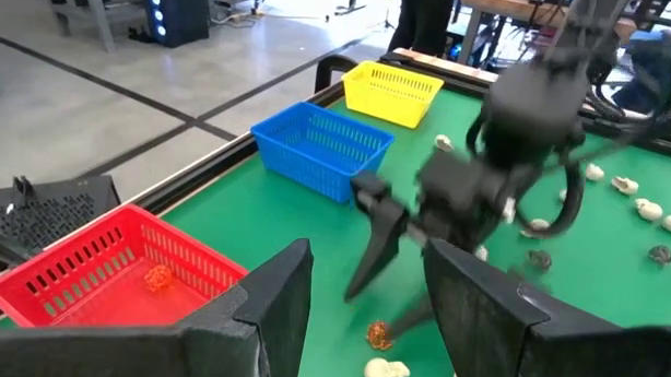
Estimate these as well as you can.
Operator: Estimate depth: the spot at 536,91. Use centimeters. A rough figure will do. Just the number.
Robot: 24
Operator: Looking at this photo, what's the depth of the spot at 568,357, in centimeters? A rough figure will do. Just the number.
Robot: 5
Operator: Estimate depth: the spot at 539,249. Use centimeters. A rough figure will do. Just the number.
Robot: 40
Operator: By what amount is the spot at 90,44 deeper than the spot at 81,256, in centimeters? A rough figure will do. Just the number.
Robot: 246
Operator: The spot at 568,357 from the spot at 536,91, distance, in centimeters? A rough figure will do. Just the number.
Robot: 24
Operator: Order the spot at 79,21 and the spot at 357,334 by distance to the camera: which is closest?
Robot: spot at 357,334
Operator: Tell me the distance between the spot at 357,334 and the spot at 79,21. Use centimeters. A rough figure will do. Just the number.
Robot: 393
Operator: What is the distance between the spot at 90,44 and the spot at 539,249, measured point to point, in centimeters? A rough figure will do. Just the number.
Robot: 339
